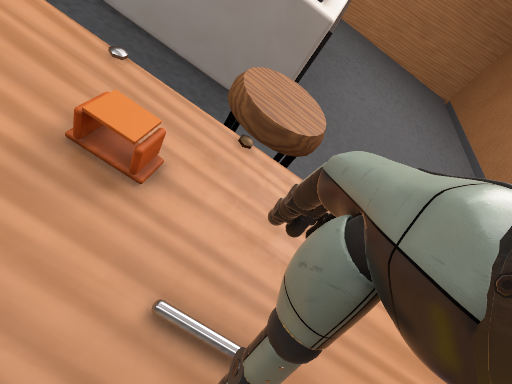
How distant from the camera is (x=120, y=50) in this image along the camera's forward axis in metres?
0.43

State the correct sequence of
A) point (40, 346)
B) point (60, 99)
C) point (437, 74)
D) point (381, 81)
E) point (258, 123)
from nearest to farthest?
point (40, 346)
point (60, 99)
point (258, 123)
point (381, 81)
point (437, 74)

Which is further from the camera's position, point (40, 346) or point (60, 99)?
point (60, 99)

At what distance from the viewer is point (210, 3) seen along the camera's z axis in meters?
1.57

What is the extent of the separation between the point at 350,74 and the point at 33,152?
3.68 metres

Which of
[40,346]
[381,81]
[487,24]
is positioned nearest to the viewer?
[40,346]

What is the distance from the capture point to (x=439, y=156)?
3.27 meters

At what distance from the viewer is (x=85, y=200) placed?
288 millimetres

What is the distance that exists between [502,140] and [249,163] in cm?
432.0

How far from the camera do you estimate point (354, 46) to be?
432.2 centimetres

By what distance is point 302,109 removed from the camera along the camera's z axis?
100.1 centimetres

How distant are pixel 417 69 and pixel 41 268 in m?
6.26

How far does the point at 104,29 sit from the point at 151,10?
0.30m

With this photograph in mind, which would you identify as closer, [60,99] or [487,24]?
[60,99]

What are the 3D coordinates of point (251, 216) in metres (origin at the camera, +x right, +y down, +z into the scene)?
(-0.006, 0.033, 0.384)

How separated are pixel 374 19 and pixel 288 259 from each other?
5.83 metres

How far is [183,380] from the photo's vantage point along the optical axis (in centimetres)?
24.1

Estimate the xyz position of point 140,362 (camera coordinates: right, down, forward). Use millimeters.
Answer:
(-95, 141, 234)

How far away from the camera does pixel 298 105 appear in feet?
3.29

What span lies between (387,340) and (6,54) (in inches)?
23.59

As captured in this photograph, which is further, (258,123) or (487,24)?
(487,24)

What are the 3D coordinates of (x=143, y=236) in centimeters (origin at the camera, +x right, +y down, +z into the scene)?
(-11.8, 4.7, 29.6)

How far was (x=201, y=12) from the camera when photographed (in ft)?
5.31
